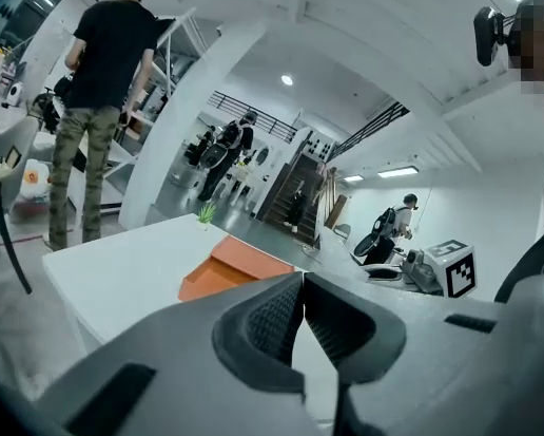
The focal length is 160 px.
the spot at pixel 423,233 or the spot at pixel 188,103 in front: spot at pixel 188,103
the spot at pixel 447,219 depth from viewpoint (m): 1.6
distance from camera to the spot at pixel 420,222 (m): 2.2
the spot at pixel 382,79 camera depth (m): 1.0
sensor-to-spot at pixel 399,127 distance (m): 1.8
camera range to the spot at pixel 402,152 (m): 2.4
